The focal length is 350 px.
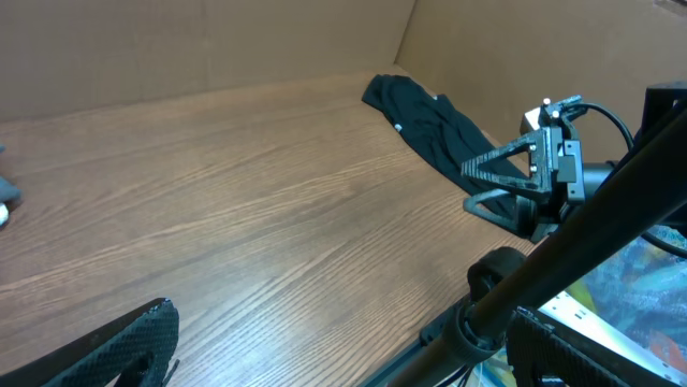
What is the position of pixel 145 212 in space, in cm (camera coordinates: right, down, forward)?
(-33.9, 3.0, 59.1)

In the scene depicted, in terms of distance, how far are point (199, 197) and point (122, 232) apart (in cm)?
13.4

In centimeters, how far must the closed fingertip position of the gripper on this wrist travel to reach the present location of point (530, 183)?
27.9

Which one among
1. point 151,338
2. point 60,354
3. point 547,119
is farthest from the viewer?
point 547,119

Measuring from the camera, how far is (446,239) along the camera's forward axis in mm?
714

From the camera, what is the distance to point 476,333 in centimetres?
26.0

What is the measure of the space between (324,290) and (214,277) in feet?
0.574

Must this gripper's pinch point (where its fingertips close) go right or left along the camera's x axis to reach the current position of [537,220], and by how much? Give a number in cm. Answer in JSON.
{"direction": "right", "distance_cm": 20.7}

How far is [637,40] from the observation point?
0.712 meters

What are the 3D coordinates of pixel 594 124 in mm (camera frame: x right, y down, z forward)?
(594, -167, 821)

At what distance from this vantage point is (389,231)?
69.1 cm

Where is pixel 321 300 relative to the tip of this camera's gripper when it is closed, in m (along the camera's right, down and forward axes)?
(-0.036, 0.135, 0.463)

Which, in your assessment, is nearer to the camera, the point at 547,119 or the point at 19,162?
the point at 547,119

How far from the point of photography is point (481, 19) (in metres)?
0.947

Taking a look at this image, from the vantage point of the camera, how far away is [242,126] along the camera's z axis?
2.644 ft

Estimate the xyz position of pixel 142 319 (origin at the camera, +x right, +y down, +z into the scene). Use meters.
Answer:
(-0.046, 0.029, 0.079)

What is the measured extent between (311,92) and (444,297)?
648mm

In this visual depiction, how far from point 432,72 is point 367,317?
85.9 centimetres

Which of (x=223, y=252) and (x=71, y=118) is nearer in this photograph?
(x=223, y=252)

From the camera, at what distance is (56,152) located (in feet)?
2.075

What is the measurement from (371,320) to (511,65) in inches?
30.36

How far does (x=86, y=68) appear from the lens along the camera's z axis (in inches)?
26.37

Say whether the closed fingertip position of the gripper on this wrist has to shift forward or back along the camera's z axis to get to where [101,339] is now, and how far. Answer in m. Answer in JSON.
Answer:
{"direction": "back", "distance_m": 0.027}

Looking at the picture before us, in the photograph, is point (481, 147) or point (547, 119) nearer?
point (547, 119)

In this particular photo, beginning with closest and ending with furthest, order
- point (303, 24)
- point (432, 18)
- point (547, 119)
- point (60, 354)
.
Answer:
point (60, 354), point (547, 119), point (303, 24), point (432, 18)

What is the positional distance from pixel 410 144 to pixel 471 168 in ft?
1.895

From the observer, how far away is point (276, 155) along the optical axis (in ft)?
2.516
